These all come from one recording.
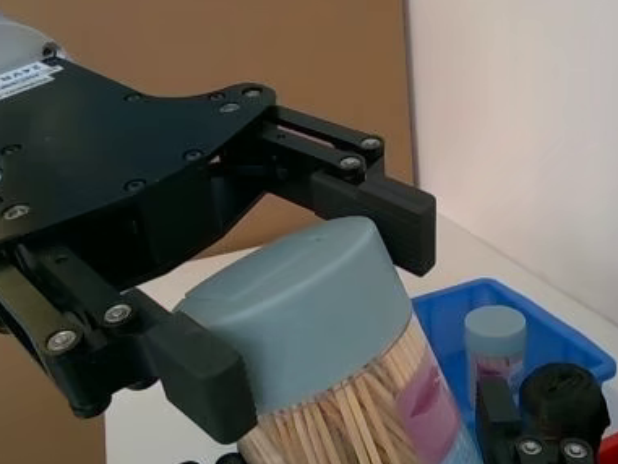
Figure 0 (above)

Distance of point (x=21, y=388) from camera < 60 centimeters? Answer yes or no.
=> No
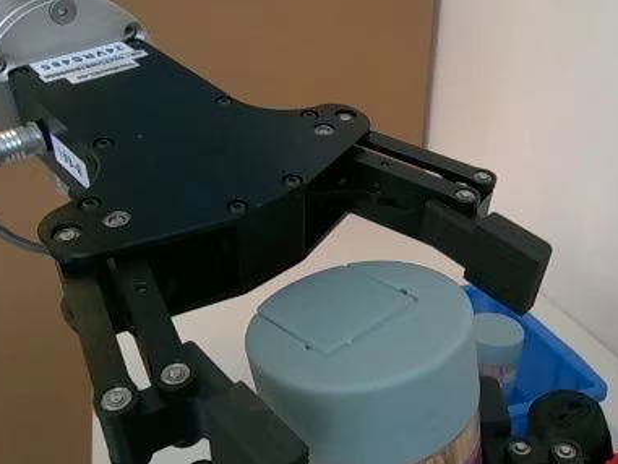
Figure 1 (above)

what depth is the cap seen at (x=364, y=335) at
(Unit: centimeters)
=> 12.7 centimeters
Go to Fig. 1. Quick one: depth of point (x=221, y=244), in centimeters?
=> 14.7 centimeters
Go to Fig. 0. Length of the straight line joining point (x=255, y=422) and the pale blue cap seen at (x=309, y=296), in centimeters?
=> 3.1 centimeters
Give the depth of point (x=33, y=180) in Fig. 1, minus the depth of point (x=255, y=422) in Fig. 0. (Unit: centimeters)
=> 66.1 centimeters
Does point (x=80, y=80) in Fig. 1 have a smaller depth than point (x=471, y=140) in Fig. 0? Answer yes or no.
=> Yes
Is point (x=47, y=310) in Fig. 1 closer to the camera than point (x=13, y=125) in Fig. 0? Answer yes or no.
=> No
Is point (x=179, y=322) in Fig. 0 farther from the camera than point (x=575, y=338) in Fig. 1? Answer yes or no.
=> No
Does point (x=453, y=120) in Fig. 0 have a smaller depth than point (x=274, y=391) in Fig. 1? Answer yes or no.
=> No
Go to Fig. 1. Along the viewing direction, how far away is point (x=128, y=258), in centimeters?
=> 13.6 centimeters
